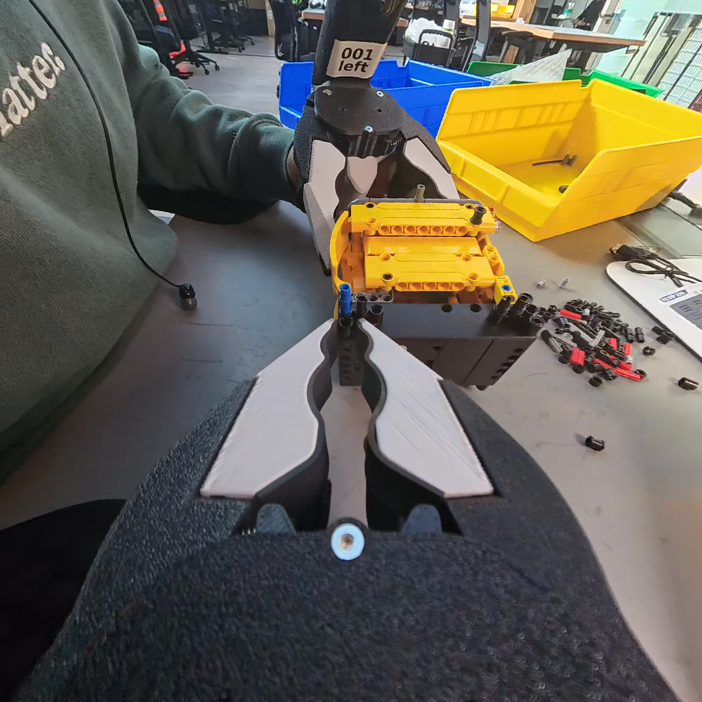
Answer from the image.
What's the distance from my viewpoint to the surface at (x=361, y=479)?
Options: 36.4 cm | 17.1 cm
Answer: 17.1 cm
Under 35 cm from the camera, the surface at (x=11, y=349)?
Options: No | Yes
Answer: Yes
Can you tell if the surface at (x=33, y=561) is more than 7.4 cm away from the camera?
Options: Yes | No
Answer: Yes
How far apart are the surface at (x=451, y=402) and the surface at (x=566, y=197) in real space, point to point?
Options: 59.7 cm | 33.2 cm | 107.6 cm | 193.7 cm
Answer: 33.2 cm
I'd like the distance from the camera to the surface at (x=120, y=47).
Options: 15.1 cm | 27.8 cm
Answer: 27.8 cm
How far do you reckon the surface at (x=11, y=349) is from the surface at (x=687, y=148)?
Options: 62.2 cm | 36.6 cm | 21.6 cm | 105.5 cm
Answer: 62.2 cm
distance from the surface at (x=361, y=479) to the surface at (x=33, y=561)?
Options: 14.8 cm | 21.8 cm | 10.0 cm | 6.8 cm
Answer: 14.8 cm
